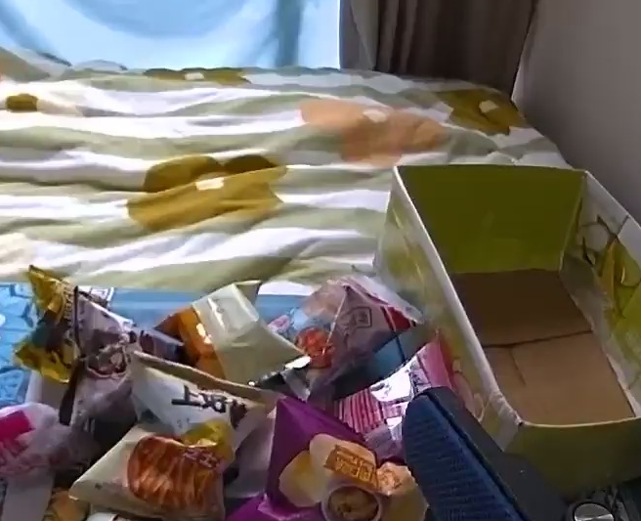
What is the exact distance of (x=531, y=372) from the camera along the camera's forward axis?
54.0 cm

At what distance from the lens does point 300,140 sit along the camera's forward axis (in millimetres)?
1111

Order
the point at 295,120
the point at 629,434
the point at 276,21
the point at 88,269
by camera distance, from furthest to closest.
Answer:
1. the point at 276,21
2. the point at 295,120
3. the point at 88,269
4. the point at 629,434

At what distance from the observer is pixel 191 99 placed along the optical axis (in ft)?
3.896

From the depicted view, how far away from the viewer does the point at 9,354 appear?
1.545 ft

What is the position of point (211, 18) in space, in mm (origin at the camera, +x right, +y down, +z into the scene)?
(-273, -654, 1523)

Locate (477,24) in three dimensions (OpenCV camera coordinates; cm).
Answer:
(46.2, -62.5, 154.7)

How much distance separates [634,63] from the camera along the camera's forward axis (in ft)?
3.709

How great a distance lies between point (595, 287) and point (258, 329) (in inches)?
14.35

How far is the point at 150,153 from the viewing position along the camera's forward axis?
3.376 feet

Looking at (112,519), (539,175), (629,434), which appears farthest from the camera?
(539,175)

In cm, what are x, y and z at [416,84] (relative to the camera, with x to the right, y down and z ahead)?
(25.6, -43.0, 146.7)

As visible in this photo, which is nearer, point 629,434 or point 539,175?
point 629,434

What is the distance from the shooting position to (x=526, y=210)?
0.618 meters

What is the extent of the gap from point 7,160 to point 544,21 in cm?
135.0

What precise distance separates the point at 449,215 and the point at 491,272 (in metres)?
0.096

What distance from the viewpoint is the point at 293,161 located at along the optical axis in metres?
1.088

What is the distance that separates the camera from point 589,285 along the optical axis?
59.9 cm

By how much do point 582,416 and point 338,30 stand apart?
1304mm

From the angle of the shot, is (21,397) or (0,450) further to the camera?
(21,397)

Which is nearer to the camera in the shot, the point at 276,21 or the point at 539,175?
the point at 539,175

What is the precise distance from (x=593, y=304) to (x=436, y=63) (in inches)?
47.06

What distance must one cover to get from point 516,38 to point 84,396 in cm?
152.7
